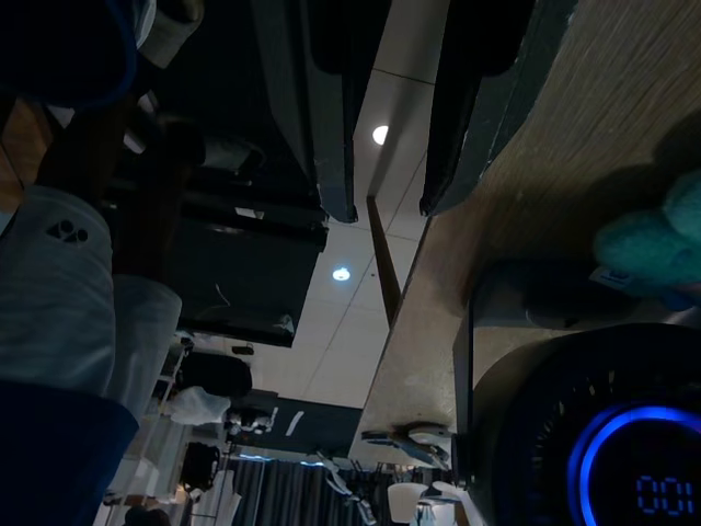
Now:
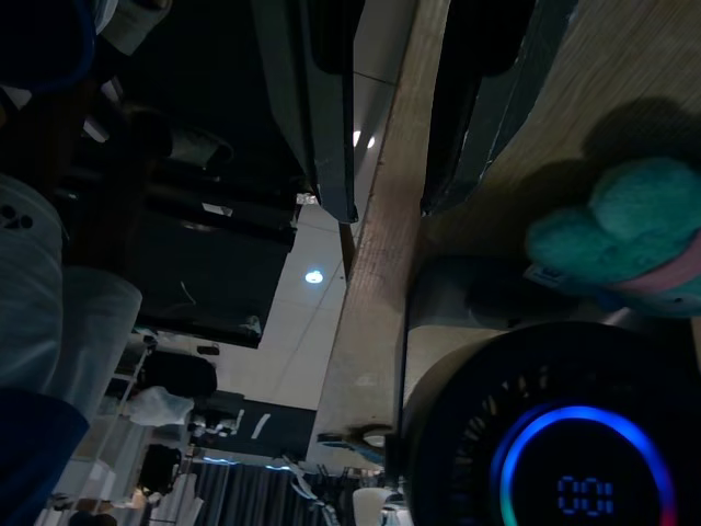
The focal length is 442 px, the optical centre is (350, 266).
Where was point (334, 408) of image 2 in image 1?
[381, 407]
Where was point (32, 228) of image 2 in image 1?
[87, 241]
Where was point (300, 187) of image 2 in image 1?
hidden
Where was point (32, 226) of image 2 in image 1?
[87, 239]
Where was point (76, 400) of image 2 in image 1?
[128, 402]
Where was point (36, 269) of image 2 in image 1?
[91, 279]
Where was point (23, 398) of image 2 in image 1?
[85, 401]
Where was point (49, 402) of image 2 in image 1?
[108, 405]
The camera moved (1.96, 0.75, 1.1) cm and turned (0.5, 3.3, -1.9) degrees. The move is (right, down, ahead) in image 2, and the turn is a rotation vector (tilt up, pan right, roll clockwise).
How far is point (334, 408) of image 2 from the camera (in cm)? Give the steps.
Match in image 1: (381, 407)
Lens distortion: small
Without the rotation = (381, 407) rotated by (-0.5, -3.3, 1.9) degrees = (351, 411)
Disparity in x = 351 − 334 = 17 px
Pixels from centre = 351 − 350 = 1 px
Depth = (focal length × move right − pixels from centre × move ahead) / disparity = (442 × 1.96 − 1 × 1.1) / 17 = (866.32 − 1.1) / 17 = 865.22 / 17 = 50.9 cm
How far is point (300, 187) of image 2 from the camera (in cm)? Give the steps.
Match in image 1: hidden, so can't triangulate
Estimated depth ≈ 124.9 cm
